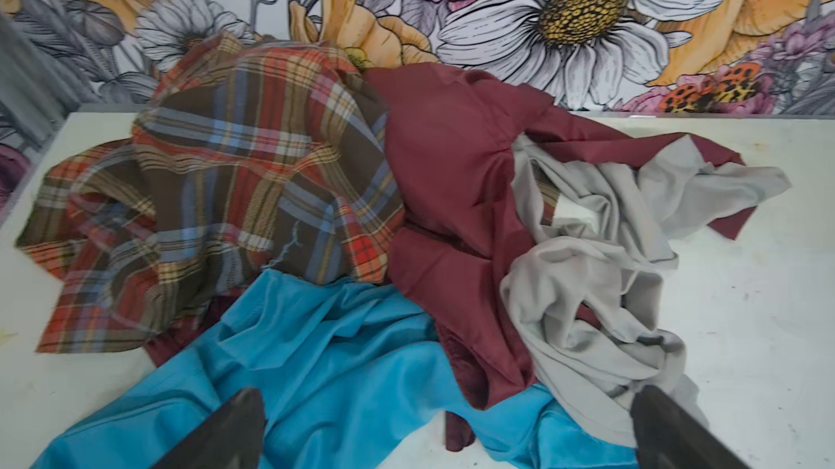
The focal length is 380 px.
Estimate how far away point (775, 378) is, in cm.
36.5
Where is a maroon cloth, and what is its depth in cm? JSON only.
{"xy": [458, 115], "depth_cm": 37.3}
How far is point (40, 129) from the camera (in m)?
0.46
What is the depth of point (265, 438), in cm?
27.7
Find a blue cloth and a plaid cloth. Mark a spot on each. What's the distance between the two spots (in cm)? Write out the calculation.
Blue cloth: pixel (337, 349), depth ≈ 29.0 cm
Plaid cloth: pixel (247, 180), depth ≈ 28.5 cm
Difference in the image plane ≈ 13.7 cm
Depth difference = 29.0 − 28.5 = 0.5 cm
Total distance = √(difference in the image plane² + depth difference²) = √(13.7² + 0.5²) = 13.7 cm
